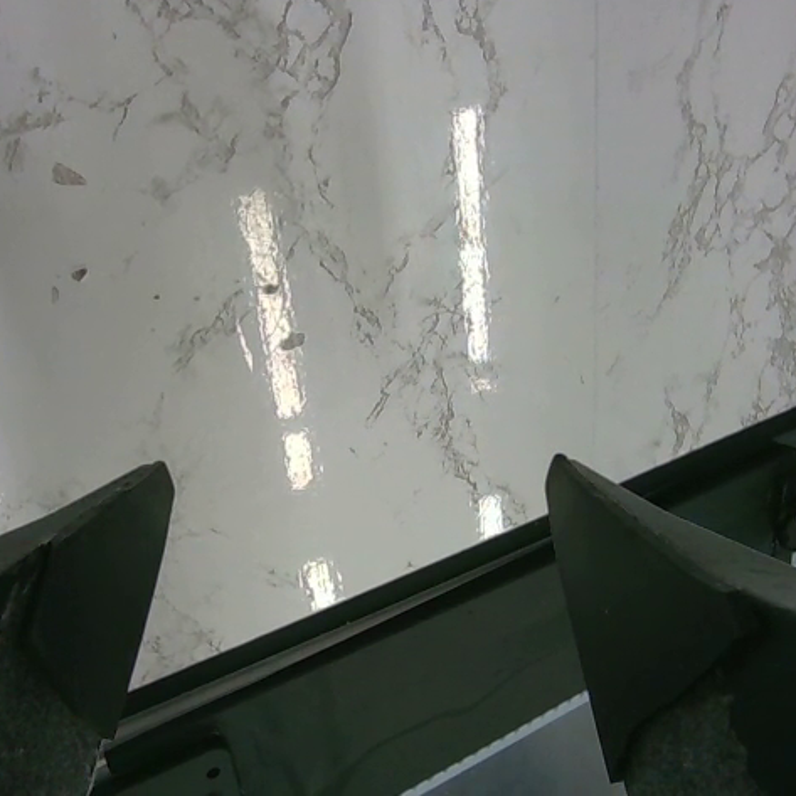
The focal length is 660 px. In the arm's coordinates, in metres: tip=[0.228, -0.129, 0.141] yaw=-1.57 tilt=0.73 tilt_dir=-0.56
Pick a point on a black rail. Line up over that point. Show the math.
Black rail: at (490, 662)
Where the gripper would land: (216, 359)
Offset right in the picture ≈ 0.153 m
Offset up in the picture ≈ -0.202 m
Picture right, in the arm's axes = (cos(yaw), sin(yaw)) = (cos(-1.57), sin(-1.57)) = (0.001, -1.000)
Picture up, in the arm's axes = (-sin(yaw), cos(yaw)) = (1.000, 0.001)
Move = offset right · picture right + offset up · picture up = 0.153 · (0.001, -1.000) + (-0.202) · (1.000, 0.001) = (-0.202, -0.153) m
Target = tip + move = (0.228, -0.129) + (-0.202, -0.153) = (0.026, -0.282) m
Distance to move = √((-0.202)² + (-0.153)²) = 0.253 m
Lined up to begin with (within 0.02 m)? 0.253 ≥ 0.02, so no
